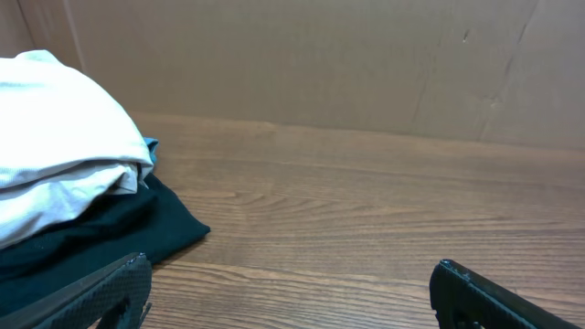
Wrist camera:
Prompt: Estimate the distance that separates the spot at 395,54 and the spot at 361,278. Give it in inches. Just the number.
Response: 16.7

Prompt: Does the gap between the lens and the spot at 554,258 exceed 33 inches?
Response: no

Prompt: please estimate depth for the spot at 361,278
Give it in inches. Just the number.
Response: 11.7

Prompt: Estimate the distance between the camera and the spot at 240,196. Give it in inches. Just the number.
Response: 15.6

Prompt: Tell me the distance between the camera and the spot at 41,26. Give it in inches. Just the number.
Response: 21.2

